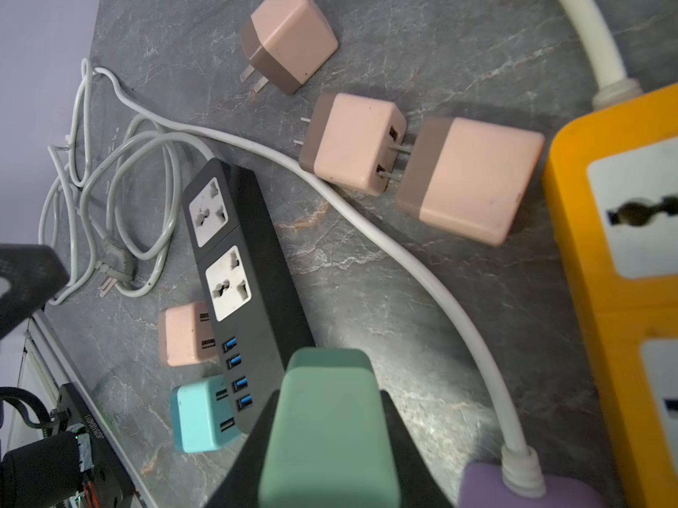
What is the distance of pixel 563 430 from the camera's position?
11.3 centimetres

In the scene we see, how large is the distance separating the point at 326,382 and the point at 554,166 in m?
0.095

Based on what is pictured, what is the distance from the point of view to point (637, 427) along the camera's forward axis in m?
0.083

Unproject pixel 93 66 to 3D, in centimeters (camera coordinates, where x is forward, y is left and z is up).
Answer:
(40.6, 37.2, 26.5)

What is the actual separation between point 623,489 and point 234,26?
34.3 centimetres

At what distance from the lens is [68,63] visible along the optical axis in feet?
1.436

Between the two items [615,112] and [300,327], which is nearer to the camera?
[615,112]

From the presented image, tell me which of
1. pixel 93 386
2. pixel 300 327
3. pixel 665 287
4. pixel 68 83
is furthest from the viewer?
pixel 68 83

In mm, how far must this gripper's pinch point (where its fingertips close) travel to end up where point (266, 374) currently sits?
67

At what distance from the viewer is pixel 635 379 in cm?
8.4

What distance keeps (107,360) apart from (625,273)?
1.425 ft

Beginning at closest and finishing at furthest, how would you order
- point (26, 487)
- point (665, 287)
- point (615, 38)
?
point (665, 287) < point (615, 38) < point (26, 487)

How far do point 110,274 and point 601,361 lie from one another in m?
0.357

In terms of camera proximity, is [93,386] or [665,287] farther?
[93,386]

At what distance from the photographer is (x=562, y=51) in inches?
4.72

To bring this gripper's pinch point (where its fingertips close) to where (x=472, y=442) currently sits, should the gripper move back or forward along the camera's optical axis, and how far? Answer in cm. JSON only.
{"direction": "forward", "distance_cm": 3.4}

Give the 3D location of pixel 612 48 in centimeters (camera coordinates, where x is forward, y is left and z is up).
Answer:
(10.3, -9.6, 6.8)

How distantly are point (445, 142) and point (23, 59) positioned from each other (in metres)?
0.635

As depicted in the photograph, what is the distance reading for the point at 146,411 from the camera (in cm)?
27.1

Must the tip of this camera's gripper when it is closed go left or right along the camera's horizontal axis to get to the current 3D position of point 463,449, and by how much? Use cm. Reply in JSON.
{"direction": "right", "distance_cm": 6.0}

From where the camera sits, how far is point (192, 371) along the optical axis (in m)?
0.238

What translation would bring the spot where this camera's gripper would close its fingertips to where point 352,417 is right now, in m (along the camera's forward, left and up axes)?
(-0.030, -0.008, 0.013)

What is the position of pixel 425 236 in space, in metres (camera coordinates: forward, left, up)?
(0.145, -0.043, 0.009)

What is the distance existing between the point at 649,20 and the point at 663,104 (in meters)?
0.053

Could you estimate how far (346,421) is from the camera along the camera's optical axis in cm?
6.4

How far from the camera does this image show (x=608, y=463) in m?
0.106

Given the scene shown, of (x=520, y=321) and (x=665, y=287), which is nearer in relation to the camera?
(x=665, y=287)
